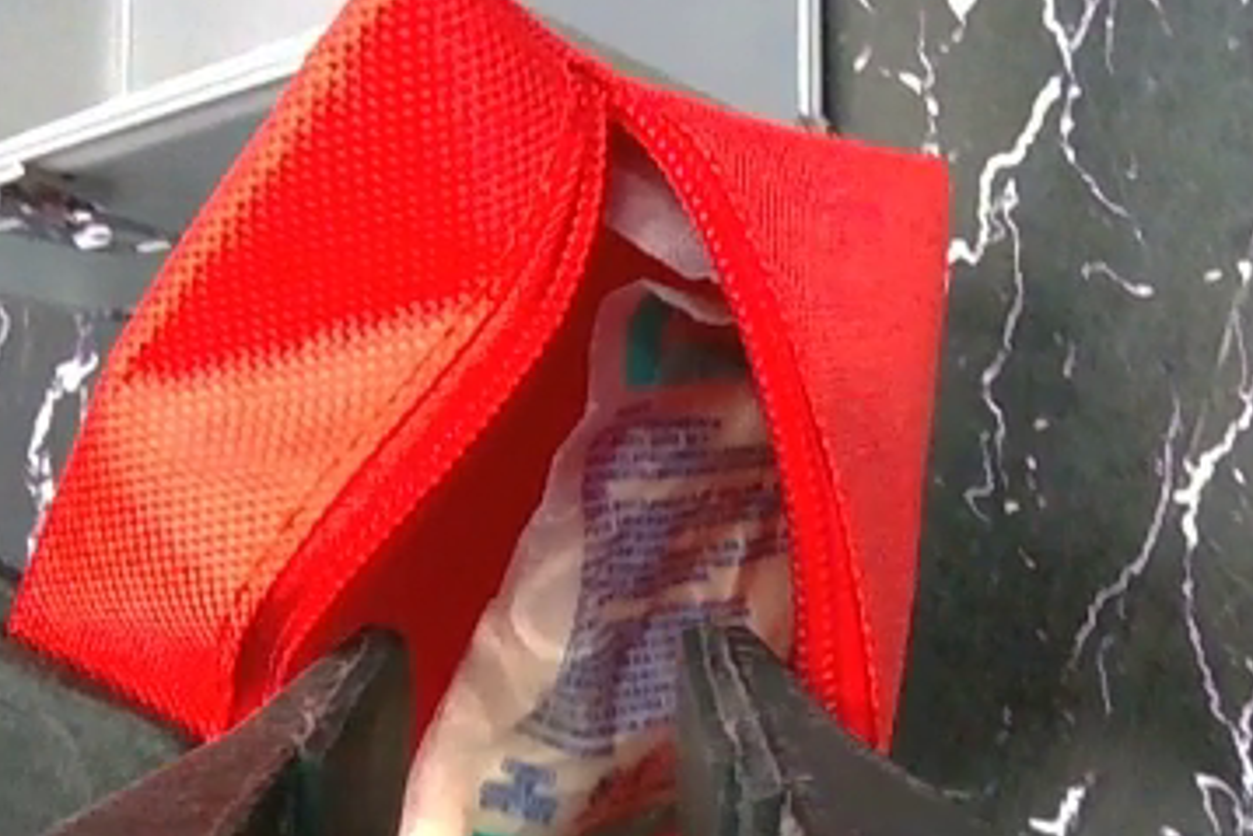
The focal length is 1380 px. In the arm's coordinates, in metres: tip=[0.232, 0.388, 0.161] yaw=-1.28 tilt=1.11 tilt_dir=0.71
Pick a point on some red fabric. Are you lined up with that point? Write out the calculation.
Red fabric: at (337, 404)
Spot straight below the gripper: (540, 650)
Error right in the picture ≈ 0.007 m, ignoring height (the point only appears left of the landing spot because of the viewpoint)
Error up in the picture ≈ 0.022 m
Picture right, in the arm's axes = (cos(yaw), sin(yaw)) = (cos(-1.28), sin(-1.28)) = (0.287, -0.958)
Picture up, in the arm's axes = (-sin(yaw), cos(yaw)) = (0.958, 0.287)
Move = error right × picture right + error up × picture up = 0.007 × (0.287, -0.958) + 0.022 × (0.958, 0.287) = (0.023, 0.000) m
Goal = tip + move = (0.232, 0.388) + (0.023, 0.000) = (0.255, 0.388) m
Distance to move = √(0.023² + 0.000²) = 0.023 m
Lined up (within 0.02 m)? 0.023 ≥ 0.02, so no
